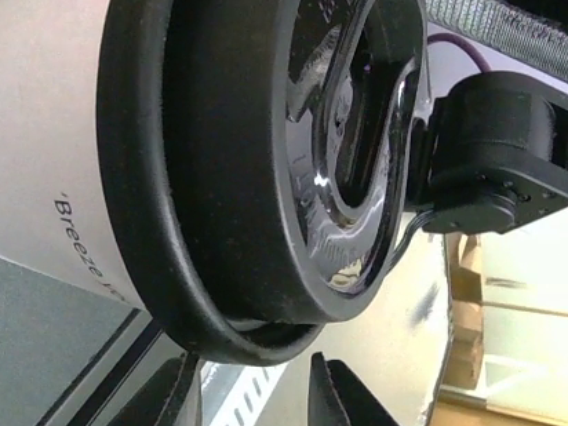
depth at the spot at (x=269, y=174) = 7 cm
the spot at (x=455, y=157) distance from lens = 30 cm
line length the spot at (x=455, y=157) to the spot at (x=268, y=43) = 25 cm
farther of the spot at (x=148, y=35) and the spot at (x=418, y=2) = the spot at (x=418, y=2)
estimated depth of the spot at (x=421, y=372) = 72 cm
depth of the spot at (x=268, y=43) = 7 cm
